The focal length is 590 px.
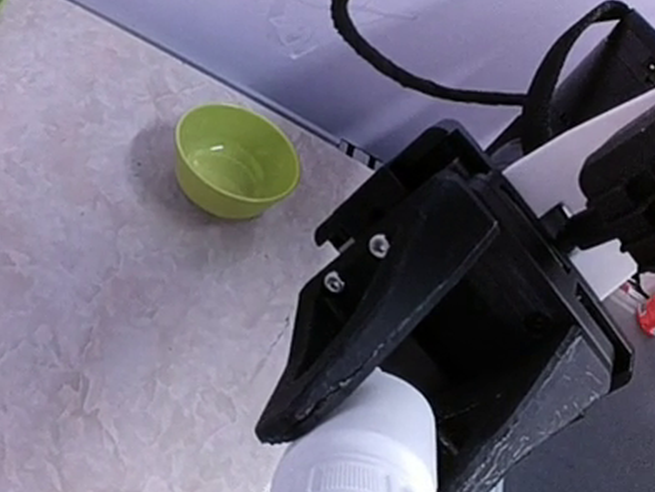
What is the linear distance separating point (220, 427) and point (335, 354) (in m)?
0.30

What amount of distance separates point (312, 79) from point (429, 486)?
24.96 inches

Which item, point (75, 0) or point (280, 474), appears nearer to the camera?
point (280, 474)

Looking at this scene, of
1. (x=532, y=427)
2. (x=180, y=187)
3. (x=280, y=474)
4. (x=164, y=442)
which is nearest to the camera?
(x=280, y=474)

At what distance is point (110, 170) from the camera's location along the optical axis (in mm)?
471

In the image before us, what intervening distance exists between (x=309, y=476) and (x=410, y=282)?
2.10 inches

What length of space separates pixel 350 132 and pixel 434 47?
6.14 inches

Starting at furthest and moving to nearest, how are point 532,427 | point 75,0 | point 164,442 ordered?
point 75,0, point 164,442, point 532,427

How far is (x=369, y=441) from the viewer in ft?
0.34

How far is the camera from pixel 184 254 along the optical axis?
461 millimetres

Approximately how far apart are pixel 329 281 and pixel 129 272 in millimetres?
296

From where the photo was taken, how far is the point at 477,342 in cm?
17.0

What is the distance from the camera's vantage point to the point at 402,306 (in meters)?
0.13

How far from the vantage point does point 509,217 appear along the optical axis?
0.515ft

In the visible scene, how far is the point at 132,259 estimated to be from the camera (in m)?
0.43

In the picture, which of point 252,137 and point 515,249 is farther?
point 252,137

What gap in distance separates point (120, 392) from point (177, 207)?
0.572 feet

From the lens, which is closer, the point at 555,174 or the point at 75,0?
the point at 555,174

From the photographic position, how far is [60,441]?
32.8 centimetres

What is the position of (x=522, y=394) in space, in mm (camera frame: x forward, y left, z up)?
(134, -47, -36)

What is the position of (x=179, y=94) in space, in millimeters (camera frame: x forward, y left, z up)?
(569, 150, 152)

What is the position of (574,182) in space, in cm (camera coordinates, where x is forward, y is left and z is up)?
(16.3, -7.3, 1.9)

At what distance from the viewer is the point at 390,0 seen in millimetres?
599
